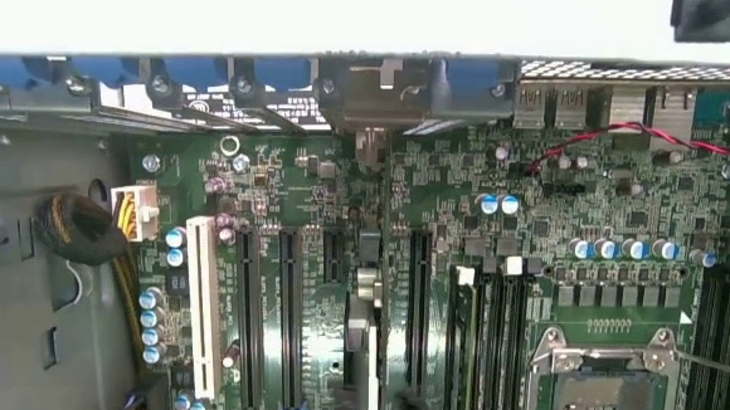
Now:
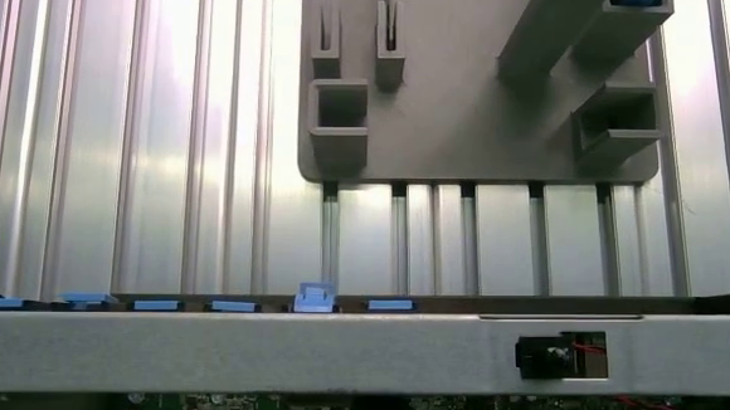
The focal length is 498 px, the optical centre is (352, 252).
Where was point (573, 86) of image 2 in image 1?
out of view
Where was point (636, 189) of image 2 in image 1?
out of view
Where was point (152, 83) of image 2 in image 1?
out of view
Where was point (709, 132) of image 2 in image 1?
out of view
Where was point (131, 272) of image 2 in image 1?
hidden
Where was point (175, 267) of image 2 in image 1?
hidden
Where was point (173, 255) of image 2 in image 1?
hidden
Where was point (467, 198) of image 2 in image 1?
out of view
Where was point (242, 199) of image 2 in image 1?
out of view
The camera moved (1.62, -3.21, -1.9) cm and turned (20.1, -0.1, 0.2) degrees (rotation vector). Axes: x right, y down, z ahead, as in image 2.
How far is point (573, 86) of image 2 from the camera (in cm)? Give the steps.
Match in image 1: out of view, so can't triangulate
Depth ≈ 29.4 cm
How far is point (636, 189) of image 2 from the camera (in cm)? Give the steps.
Match in image 1: out of view, so can't triangulate
Depth ≈ 29.0 cm
